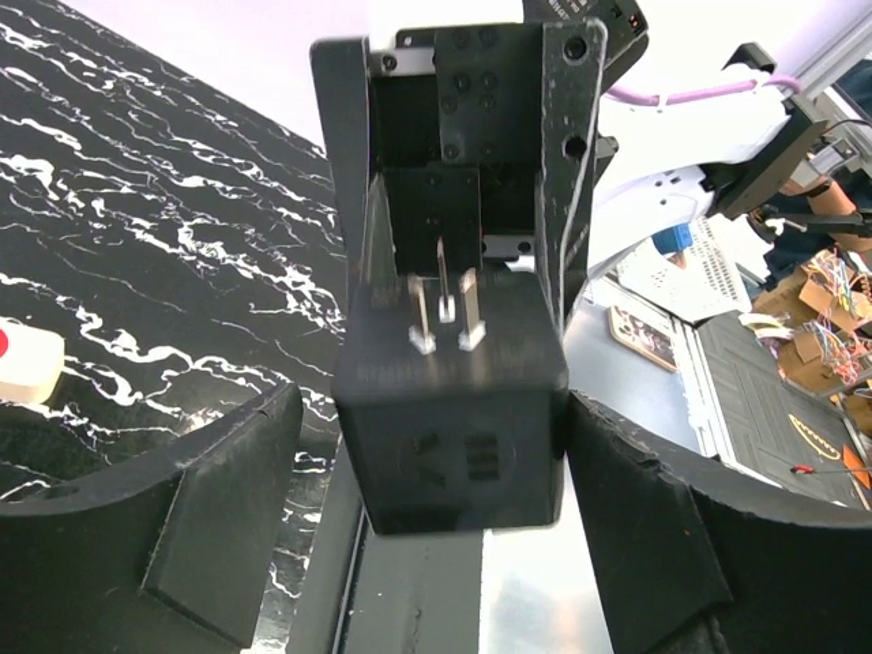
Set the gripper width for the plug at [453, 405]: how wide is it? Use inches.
2.2
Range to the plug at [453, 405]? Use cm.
13.1
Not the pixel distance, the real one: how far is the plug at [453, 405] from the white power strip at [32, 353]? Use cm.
37.6
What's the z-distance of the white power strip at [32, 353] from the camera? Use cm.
37.0
